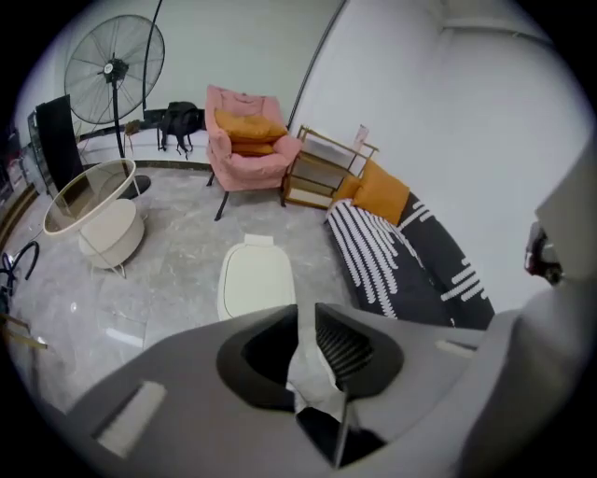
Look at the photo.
1. So how far away from us is the bin seen at 256,280 in this picture?
Roughly 38.6 cm
2. So how far away from us is the pink armchair seen at 254,172 in this picture?
Roughly 82.3 cm
3. So how far away from us is the shelf seen at 326,165 in this picture?
Roughly 122.6 cm
4. So how far away from us is the point at 409,232 in this picture?
Roughly 100.9 cm
5. So how far away from us is the point at 407,226 in this picture?
Roughly 103.9 cm
